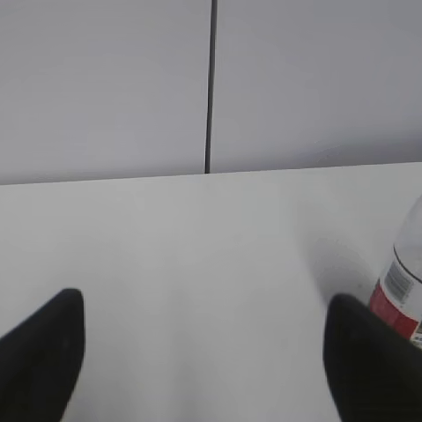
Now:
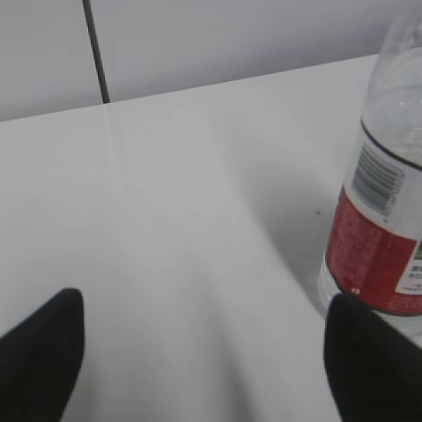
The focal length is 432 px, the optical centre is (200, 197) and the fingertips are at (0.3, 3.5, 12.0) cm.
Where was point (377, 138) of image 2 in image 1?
[401, 260]
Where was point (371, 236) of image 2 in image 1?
[392, 313]
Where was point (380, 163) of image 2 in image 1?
[401, 274]
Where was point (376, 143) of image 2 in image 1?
[400, 263]
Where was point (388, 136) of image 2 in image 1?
[407, 261]
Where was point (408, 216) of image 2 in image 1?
[414, 307]
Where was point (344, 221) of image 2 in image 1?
[377, 301]
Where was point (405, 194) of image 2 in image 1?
[413, 294]
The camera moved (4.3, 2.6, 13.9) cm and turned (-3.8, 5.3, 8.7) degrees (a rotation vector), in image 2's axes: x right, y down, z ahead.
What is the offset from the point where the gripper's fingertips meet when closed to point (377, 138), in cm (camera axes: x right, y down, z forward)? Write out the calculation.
Match in image 1: (401, 260)
Lens distortion: small
Without the rotation = (401, 260) rotated by (3.8, -5.3, -8.7) degrees = (358, 202)
Shift in y = 202 - 138 = 64 px
Pixels from centre = 202 - 197 = 5 px
Depth = (focal length × move down - pixels from centre × move ahead) / shift = (432 × 2.6 - 5 × 13.9) / 64 = (1123.2 - 69.5) / 64 = 1053.7 / 64 = 16.5 cm
Right of the camera = (x - centre x) × depth / focal length = (377 - 200) × 16.5 / 432 = 6.8 cm
Down from the camera = (y - centre y) × depth / focal length = (138 - 197) × 16.5 / 432 = -2.3 cm
From the fingertips = (right, down, depth) - fingertips = (6.8, -2.3, 16.5) - (0.3, 3.5, 12.0) = (6.5, -5.8, 4.5) cm
Between the fingers? no
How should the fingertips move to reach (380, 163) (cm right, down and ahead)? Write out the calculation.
Match in image 1: (401, 274)
Lens distortion: small
Without the rotation = (401, 274) rotated by (3.8, -5.3, -8.7) degrees = (360, 216)
Shift in y = 216 - 163 = 53 px
Pixels from centre = 216 - 197 = 19 px
Depth = (focal length × move down - pixels from centre × move ahead) / shift = (432 × 2.6 - 19 × 13.9) / 53 = (1123.2 - 264.1) / 53 = 859.1 / 53 = 16.2 cm
Right of the camera = (x - centre x) × depth / focal length = (380 - 200) × 16.2 / 432 = 6.8 cm
Down from the camera = (y - centre y) × depth / focal length = (163 - 197) × 16.2 / 432 = -1.3 cm
From the fingertips = (right, down, depth) - fingertips = (6.8, -1.3, 16.2) - (0.3, 3.5, 12.0) = (6.5, -4.8, 4.2) cm
Between the fingers? no
